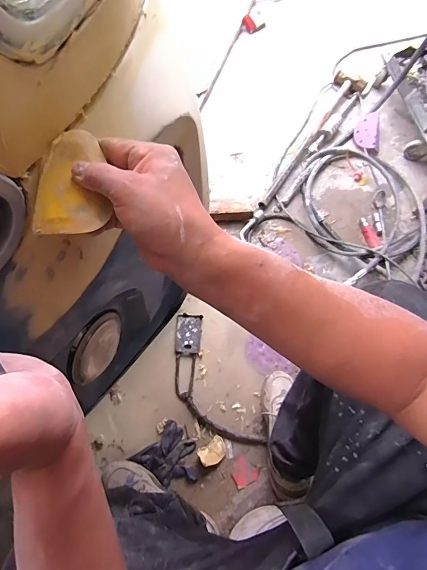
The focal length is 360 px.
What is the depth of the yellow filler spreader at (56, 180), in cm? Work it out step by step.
Edge pixels: (72, 129), (72, 234)
Real size ≈ 9.3 cm
Size in pixels = 234 − 129 = 105 px
Depth = focal length × real size / size in pixels = 360 × 9.3 / 105 = 31.9 cm
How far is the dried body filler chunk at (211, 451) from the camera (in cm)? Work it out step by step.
Edge pixels: (200, 463), (225, 443)
Real size ≈ 7.4 cm
Size in pixels = √((225 − 200)² + (463 − 443)²) = 32 px
Depth = focal length × real size / size in pixels = 360 × 7.4 / 32 = 83.2 cm
